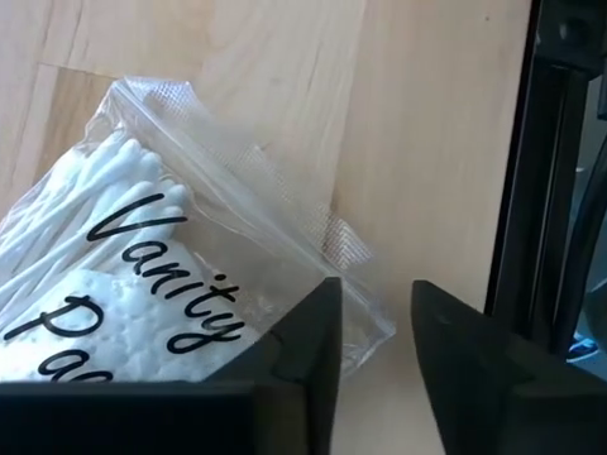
Q: Estimate the real-world distance between point <541, 134> and point <60, 223>. Report lengths in centimetres. Number only.
A: 13.1
Q: Depth reading at point <385, 257>? Report lengths in centimetres. Number only.
A: 11.7
Q: camera to point <541, 134> distance pls
Report lengths in centimetres. Number only.
A: 11.7
Q: In the actual world, point <515, 298> is how far from point <385, 257>? Report lengths in centimetres. Number only.
A: 4.1
Q: Tell me the distance from the viewpoint to point <100, 157>. Report lengths in centimetres. Number only.
A: 10.2
Q: How long would a straight line from point <361, 382> to point <100, 157> be? Report lengths in centimetres. Number only.
A: 9.0
